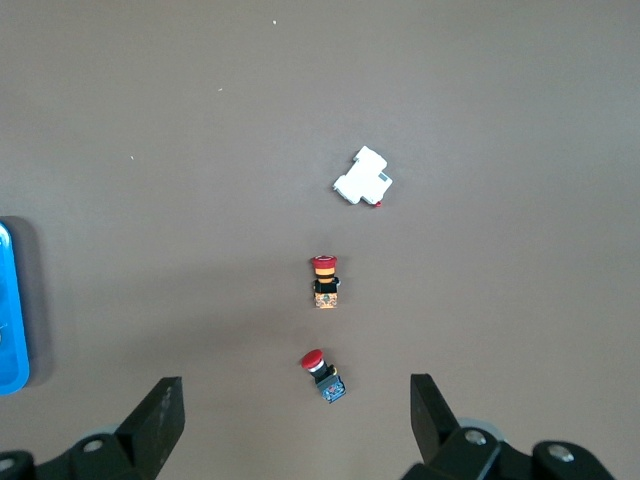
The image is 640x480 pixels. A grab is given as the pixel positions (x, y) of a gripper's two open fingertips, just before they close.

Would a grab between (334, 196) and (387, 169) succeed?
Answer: Yes

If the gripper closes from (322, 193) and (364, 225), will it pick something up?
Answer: No

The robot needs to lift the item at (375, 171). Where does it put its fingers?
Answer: [[343, 165], [385, 198]]

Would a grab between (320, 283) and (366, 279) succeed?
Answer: No

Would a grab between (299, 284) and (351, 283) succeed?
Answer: Yes

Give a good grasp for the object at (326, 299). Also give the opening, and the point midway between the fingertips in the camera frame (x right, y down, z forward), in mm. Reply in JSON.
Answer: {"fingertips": [[307, 280], [343, 278]], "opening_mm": 56, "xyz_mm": [5, 59, 603]}

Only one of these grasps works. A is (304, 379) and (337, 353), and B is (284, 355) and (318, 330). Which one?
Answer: A

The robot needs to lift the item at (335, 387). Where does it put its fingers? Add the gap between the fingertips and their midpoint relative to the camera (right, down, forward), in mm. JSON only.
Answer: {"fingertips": [[309, 382], [340, 361]], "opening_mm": 59, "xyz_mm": [4, 208, 616]}

